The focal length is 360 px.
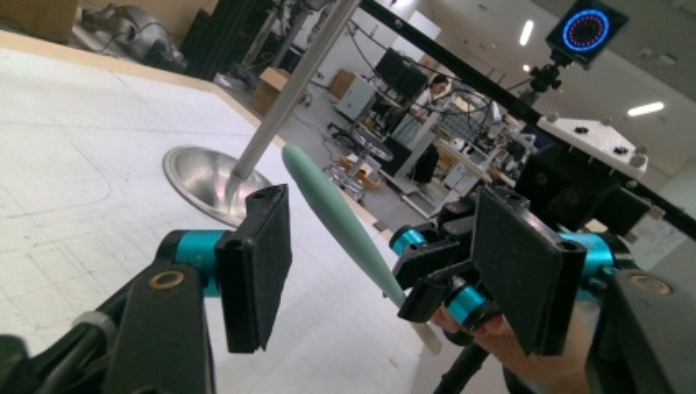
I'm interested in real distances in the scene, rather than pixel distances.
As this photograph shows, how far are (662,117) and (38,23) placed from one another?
5612mm

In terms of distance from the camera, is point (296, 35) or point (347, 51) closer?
point (296, 35)

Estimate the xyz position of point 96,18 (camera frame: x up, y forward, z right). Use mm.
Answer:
(1074, 2128, -1518)

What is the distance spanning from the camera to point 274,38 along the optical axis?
387.9 centimetres

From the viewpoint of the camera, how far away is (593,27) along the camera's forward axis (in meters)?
0.811

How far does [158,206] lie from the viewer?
30.0cm

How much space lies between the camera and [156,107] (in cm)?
44.8

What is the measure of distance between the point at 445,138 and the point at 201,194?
13.068ft

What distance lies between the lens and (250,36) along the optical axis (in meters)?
3.727

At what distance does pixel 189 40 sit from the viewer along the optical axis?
3.025 m

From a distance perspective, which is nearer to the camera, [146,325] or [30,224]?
[146,325]

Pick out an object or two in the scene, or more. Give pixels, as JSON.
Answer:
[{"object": "green handle", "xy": [335, 215]}]

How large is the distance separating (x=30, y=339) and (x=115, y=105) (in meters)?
0.296

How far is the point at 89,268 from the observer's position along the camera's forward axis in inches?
8.53

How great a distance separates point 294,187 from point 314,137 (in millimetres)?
3037

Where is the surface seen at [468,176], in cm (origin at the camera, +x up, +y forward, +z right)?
(22.7, 393.5, 133.1)

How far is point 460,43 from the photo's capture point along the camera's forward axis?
436.5cm

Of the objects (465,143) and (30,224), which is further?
(465,143)
